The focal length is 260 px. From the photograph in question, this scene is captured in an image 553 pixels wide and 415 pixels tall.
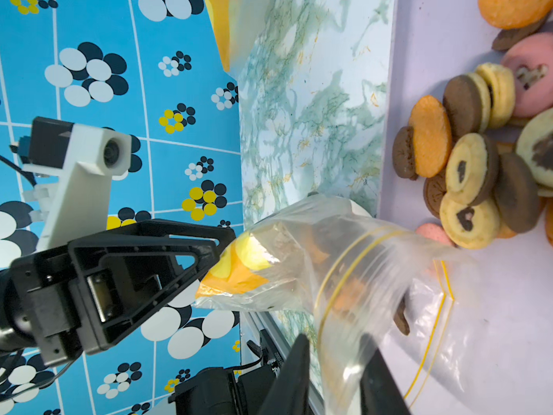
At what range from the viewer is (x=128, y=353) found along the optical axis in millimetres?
673

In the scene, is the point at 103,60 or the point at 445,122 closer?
the point at 445,122

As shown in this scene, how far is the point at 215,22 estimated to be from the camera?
0.332 m

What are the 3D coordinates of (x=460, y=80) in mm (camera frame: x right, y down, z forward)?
(87, -56, 109)

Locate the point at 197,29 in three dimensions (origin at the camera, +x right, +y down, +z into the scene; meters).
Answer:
(-0.165, -0.363, 0.602)

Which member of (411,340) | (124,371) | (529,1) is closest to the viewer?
(529,1)

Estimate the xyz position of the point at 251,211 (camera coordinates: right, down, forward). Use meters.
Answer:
(-0.044, 0.006, 0.557)

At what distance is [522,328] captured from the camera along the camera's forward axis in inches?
4.22

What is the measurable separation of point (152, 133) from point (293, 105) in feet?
1.287

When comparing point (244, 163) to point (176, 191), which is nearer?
point (244, 163)

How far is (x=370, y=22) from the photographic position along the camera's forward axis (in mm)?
190

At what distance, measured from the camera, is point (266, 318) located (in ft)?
1.708

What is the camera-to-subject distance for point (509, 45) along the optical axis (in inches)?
3.87

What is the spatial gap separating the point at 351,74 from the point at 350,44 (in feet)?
0.079

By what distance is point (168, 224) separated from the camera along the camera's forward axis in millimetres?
254

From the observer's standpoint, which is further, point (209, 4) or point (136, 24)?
point (136, 24)

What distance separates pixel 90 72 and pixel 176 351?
1.949 feet

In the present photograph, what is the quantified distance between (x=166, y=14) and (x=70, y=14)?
0.154 meters

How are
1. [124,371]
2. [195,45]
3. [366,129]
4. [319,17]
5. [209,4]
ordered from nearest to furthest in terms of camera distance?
1. [366,129]
2. [319,17]
3. [209,4]
4. [195,45]
5. [124,371]

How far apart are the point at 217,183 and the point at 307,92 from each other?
1.373ft

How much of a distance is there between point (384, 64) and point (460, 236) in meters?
0.129

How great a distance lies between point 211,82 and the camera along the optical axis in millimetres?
630

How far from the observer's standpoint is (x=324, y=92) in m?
0.259
